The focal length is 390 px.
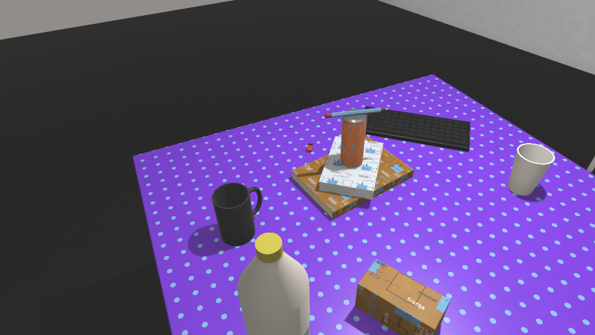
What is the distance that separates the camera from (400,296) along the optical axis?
63.8 cm

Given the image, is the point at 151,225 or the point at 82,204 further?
the point at 82,204

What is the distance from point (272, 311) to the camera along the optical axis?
445 millimetres

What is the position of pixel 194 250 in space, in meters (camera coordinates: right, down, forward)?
(-0.213, 0.173, 0.812)

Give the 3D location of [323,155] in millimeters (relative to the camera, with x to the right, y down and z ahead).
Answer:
(68, -33, 1041)

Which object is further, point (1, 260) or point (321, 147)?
point (1, 260)

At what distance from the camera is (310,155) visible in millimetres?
1041

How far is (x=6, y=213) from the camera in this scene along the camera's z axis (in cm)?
210.6

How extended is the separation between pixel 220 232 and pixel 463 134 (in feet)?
2.293

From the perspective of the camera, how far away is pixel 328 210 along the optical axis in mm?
871

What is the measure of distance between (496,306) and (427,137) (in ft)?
1.608

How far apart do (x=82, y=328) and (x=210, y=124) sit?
4.879 ft

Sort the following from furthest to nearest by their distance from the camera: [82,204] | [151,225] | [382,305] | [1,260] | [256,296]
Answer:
[82,204] > [1,260] > [151,225] > [382,305] > [256,296]

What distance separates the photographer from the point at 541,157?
0.885 metres

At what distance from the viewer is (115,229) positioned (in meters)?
1.997

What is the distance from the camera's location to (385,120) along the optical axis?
1.127m

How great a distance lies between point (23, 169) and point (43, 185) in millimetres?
248

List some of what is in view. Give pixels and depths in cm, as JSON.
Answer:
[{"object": "cup", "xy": [528, 169], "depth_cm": 85.3}, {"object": "keyboard", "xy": [420, 129], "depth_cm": 109.2}, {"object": "book", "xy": [352, 177], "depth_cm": 89.3}, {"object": "bottle", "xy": [274, 291], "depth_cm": 44.0}]
